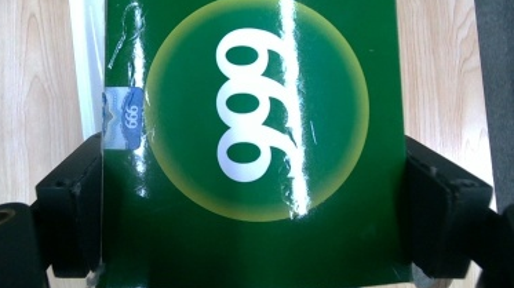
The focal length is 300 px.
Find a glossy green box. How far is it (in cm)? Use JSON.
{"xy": [255, 134], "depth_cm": 7.5}
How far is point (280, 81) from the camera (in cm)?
7.6
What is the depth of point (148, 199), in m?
0.075
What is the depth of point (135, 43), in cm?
7.6
